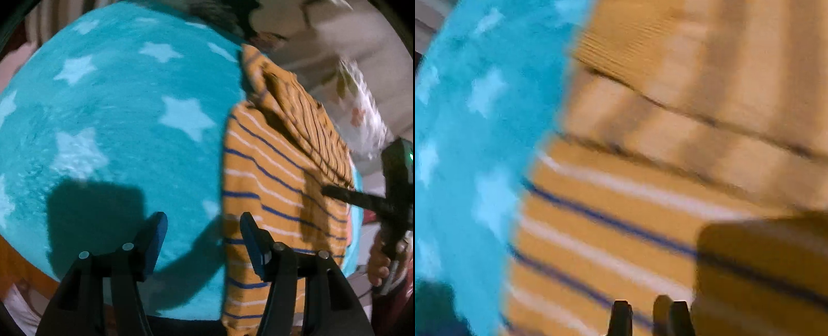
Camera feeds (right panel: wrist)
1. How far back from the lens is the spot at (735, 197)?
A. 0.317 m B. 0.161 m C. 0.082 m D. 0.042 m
B.
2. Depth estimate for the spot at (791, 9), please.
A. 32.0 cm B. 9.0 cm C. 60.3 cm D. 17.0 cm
D.
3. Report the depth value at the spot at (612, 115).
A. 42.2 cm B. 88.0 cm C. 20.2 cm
C.
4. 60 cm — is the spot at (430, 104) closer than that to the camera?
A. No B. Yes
B.
